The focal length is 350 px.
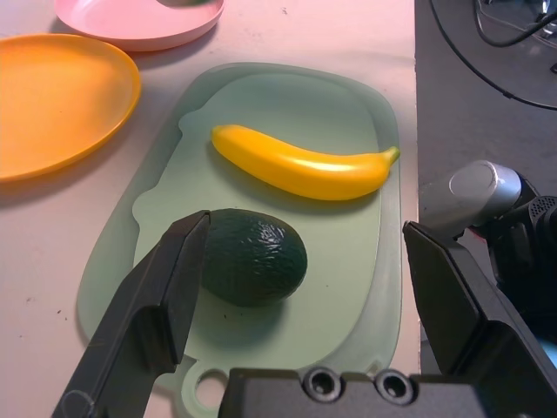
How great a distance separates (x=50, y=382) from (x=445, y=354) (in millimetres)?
224

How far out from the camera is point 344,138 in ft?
1.086

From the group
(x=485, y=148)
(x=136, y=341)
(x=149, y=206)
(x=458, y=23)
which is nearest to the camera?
(x=136, y=341)

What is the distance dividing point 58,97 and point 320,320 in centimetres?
33.0

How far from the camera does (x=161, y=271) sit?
8.8cm

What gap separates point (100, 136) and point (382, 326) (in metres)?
0.284

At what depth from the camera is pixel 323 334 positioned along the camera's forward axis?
223 mm

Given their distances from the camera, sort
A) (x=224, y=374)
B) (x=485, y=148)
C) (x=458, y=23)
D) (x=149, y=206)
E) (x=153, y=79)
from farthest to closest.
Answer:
(x=458, y=23), (x=485, y=148), (x=153, y=79), (x=149, y=206), (x=224, y=374)

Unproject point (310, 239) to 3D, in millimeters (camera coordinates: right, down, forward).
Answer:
(25, 23, 264)

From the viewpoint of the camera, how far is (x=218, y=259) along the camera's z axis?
0.645 feet

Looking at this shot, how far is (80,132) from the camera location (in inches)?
12.45

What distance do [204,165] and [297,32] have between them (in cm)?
24.9

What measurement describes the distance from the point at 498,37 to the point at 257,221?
2.315 meters

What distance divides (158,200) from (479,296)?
0.249 metres

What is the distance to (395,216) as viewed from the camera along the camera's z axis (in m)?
0.280

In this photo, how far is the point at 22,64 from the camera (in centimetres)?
36.1

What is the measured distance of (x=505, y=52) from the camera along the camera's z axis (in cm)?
182.3

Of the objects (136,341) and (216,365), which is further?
(216,365)

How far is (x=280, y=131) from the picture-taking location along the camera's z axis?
333 mm

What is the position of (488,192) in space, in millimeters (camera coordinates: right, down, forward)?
(319, -26, 518)

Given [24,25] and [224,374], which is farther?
[24,25]

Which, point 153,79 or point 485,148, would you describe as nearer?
point 153,79

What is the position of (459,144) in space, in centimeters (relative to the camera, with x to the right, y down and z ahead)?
(75.5, -27.2, 142.9)
